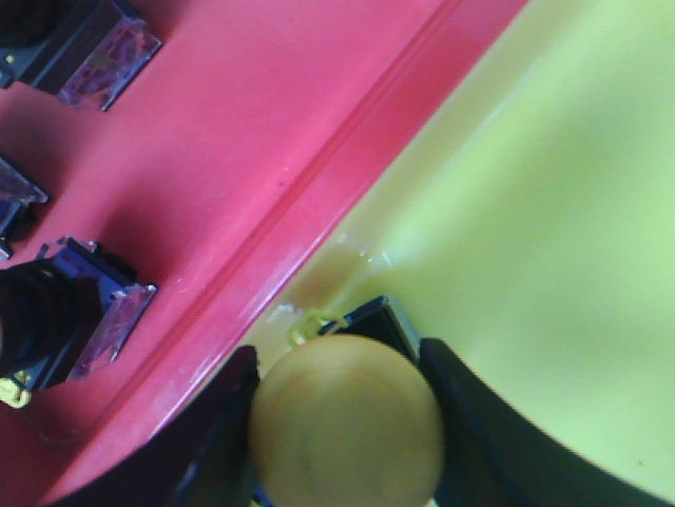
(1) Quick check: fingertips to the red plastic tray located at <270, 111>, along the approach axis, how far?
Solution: roughly 7.7 cm
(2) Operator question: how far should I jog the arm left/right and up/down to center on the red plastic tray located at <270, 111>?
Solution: left 2.5 cm; up 5.1 cm
